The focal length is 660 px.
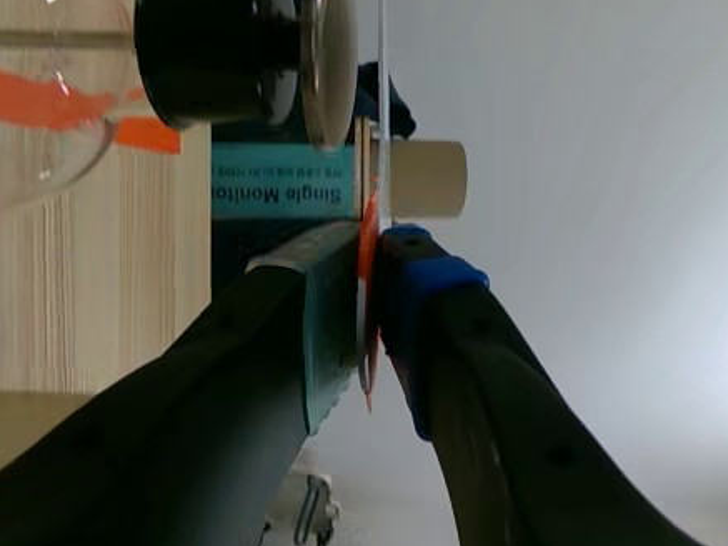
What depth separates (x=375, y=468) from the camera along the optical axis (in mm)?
2273

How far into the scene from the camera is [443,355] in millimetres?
93

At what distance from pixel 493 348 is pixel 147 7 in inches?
3.88

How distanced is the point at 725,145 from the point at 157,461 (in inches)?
47.02

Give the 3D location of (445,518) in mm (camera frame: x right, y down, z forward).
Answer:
(314, 931, 2510)

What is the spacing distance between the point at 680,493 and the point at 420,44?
193.1cm

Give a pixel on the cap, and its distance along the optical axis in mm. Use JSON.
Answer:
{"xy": [329, 42], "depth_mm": 133}

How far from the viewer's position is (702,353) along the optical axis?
153.0 centimetres

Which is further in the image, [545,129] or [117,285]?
[545,129]

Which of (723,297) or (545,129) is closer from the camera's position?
(545,129)

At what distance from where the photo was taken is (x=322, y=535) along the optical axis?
240.9 centimetres

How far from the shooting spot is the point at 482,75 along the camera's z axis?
1.006m

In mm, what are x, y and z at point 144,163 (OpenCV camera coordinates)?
(-131, -66, 403)

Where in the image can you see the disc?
(382, 69)

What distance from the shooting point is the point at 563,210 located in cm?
121.6

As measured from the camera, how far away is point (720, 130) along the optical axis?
3.362ft

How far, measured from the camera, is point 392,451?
215.6 centimetres

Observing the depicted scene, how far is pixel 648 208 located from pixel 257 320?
4.041 feet
